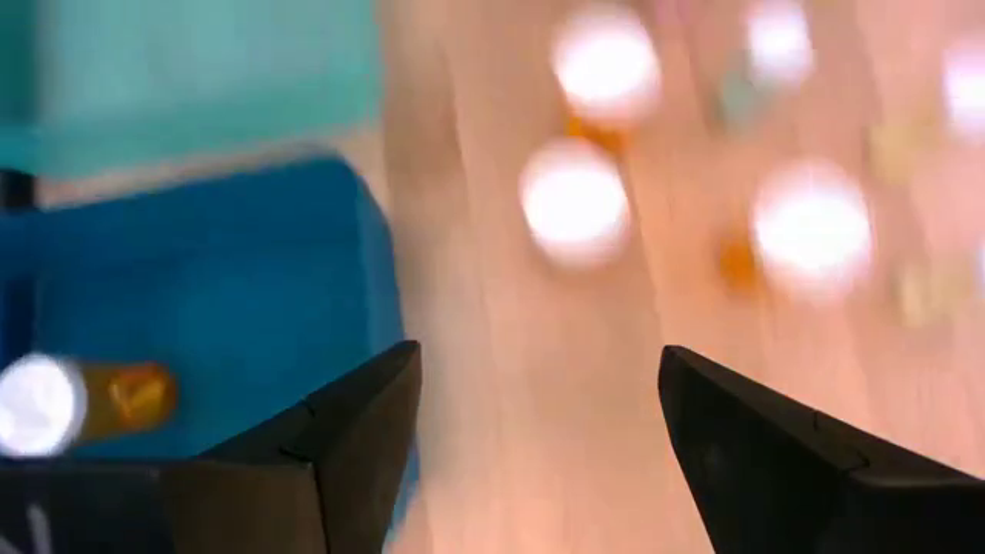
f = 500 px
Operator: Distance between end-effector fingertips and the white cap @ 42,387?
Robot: 0.256 metres
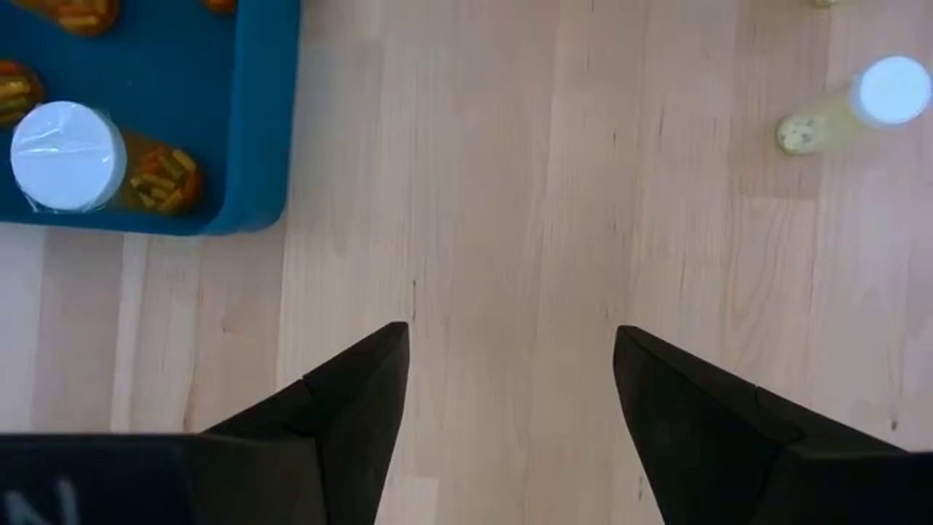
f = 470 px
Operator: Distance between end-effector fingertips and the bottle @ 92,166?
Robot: 0.199 metres
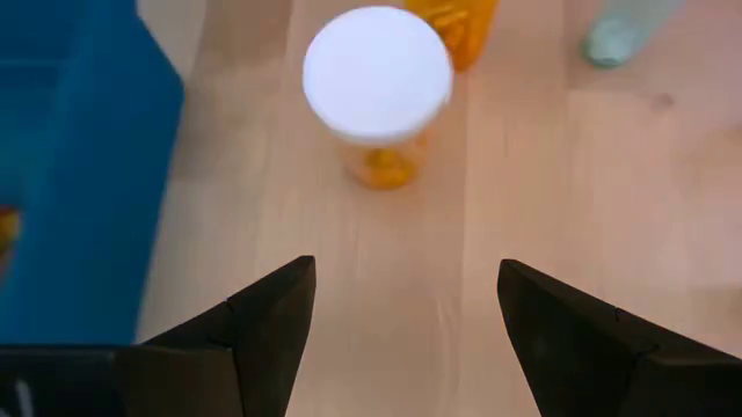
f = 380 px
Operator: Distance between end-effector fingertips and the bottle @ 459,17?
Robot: 0.112 metres
